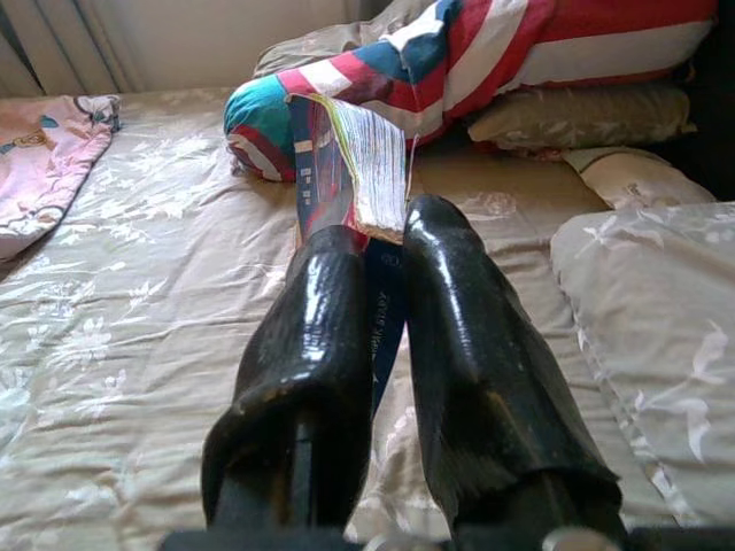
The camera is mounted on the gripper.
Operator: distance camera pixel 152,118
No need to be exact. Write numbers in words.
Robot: one thousand one hundred forty-six millimetres
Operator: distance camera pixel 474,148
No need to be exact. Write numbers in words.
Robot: nine hundred forty-two millimetres
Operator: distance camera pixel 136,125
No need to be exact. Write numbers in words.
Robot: one thousand one hundred eighteen millimetres
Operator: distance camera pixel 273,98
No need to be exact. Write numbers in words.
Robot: eight hundred sixteen millimetres
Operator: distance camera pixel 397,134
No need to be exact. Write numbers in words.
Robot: one hundred twenty-six millimetres
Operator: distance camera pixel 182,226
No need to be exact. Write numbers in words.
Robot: eight hundred two millimetres
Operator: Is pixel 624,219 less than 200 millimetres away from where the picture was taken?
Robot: no
